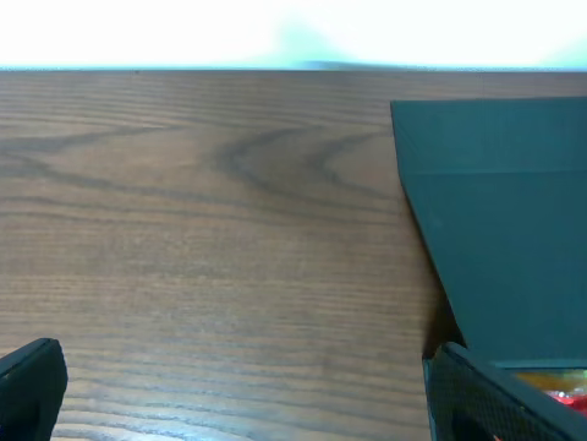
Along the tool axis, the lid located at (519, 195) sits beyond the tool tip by 25.8 cm.
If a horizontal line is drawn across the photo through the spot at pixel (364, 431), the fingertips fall above it.
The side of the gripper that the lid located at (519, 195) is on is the right.
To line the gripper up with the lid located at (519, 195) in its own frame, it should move 24.6 cm right and 6.2 cm down.
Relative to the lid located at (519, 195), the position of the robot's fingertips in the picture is lower.
